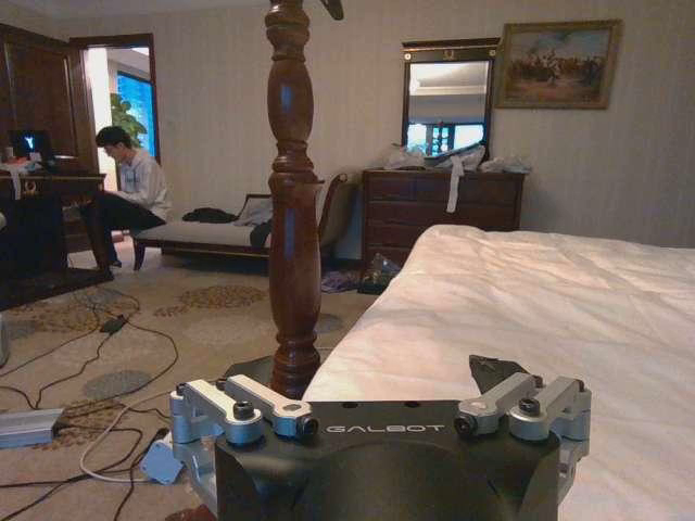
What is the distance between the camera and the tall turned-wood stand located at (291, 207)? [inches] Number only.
29.9

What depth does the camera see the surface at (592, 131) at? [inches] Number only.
128.6

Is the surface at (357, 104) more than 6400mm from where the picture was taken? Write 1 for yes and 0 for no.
0

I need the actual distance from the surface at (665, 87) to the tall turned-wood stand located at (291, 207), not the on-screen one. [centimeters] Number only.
355.9

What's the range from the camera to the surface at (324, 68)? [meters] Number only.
3.644

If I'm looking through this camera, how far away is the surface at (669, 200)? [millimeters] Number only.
3234

